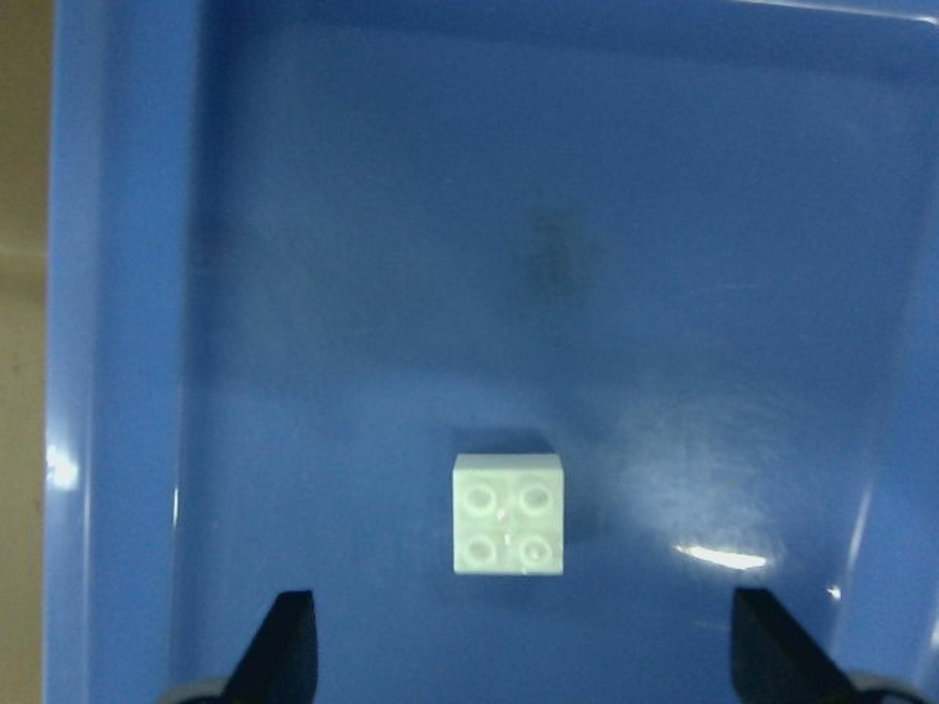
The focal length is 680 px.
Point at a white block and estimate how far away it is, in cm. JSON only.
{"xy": [506, 495], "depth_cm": 19.3}
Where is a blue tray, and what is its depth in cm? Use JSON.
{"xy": [389, 238], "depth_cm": 20.4}
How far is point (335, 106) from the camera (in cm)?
20.0
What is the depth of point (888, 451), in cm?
20.4
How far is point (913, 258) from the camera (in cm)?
19.8
